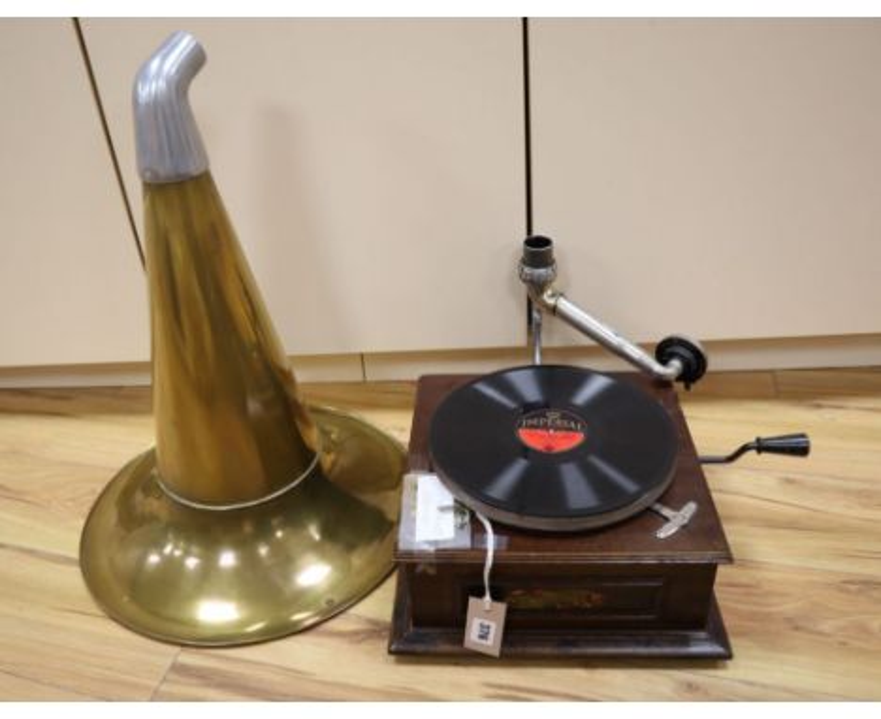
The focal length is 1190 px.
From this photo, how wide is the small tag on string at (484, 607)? ~0.04 metres.
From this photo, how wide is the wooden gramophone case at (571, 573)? ~0.32 metres.
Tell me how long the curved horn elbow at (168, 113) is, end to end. ~0.14 metres.
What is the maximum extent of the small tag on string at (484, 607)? ~0.13 metres.
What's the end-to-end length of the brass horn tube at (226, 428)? ~0.62 metres.
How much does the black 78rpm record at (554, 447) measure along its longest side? ~0.24 metres.
